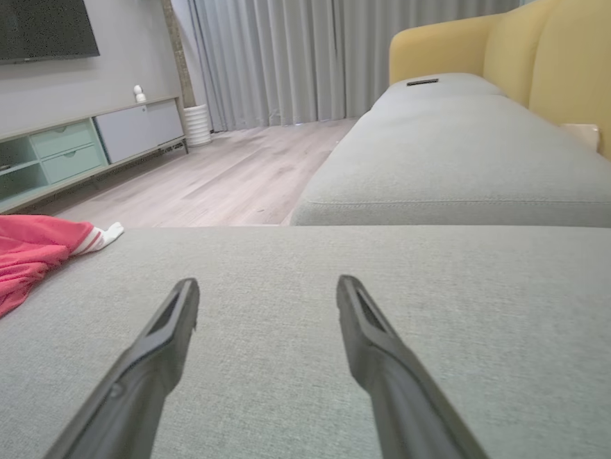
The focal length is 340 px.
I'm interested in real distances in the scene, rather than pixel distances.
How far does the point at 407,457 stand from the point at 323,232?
373mm

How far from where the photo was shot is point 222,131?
13.807 feet

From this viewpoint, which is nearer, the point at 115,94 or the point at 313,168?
the point at 313,168

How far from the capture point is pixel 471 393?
19.4 centimetres

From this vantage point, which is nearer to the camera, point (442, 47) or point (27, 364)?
point (27, 364)

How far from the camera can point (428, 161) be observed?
67.6cm

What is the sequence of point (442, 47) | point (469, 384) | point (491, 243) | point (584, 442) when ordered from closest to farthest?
1. point (584, 442)
2. point (469, 384)
3. point (491, 243)
4. point (442, 47)

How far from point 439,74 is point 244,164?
1384 mm

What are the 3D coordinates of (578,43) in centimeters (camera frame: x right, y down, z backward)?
(69.9, -47.7, -97.8)

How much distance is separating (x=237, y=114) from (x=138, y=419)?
4.322 metres

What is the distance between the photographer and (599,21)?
2.796 feet

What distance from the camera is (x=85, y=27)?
2.387 m

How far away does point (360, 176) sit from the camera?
2.223 feet

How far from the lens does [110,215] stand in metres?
1.800

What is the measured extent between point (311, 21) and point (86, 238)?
12.074 feet

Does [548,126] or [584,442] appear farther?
[548,126]

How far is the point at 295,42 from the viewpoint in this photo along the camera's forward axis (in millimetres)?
3610

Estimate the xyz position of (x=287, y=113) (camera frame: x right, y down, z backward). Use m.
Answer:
(-0.215, -1.283, -3.925)

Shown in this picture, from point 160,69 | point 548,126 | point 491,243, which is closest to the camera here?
point 491,243

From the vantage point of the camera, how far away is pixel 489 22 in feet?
7.865

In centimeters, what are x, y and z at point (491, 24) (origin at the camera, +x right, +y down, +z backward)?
(116.4, -128.8, -238.5)

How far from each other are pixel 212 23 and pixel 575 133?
3848 mm

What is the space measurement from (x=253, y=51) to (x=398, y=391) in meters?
4.192
